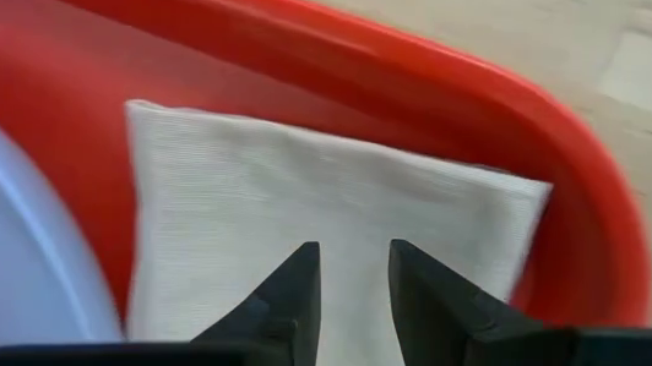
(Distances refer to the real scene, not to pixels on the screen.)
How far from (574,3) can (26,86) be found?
0.617 feet

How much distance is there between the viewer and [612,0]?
0.360 ft

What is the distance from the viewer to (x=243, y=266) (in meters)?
0.128

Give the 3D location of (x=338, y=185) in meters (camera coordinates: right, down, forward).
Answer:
(0.004, 0.001, 0.118)

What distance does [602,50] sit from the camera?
11.2 cm

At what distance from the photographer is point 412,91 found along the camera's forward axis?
110 millimetres

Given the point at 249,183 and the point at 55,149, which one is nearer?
the point at 249,183

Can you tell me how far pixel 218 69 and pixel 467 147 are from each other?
0.084 meters

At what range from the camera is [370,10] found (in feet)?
0.399

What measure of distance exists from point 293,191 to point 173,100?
56 mm

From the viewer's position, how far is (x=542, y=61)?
0.116 metres

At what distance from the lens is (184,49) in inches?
5.24

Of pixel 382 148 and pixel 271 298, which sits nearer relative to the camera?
pixel 271 298

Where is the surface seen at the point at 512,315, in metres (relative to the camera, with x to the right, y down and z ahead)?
(0.030, 0.021, 0.064)

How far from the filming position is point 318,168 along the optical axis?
0.118 meters

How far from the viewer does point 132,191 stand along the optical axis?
0.148 meters

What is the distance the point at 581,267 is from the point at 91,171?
6.59 inches

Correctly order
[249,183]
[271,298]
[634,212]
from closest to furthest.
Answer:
[271,298] < [634,212] < [249,183]

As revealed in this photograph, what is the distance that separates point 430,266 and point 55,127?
147mm

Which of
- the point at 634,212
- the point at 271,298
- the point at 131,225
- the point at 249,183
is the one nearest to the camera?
the point at 271,298

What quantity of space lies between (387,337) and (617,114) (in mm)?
94

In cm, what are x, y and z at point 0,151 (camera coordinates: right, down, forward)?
(-9.8, -1.0, 11.5)

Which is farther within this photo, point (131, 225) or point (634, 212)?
point (131, 225)
